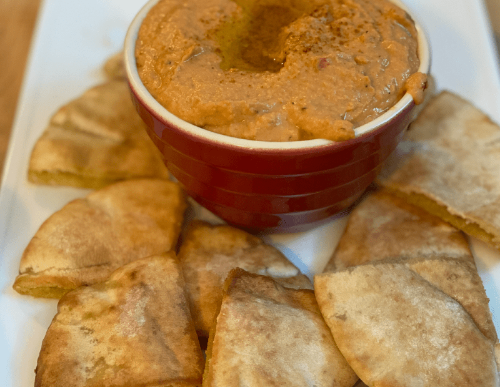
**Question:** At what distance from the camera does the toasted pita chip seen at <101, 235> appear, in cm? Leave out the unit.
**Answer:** 27.5

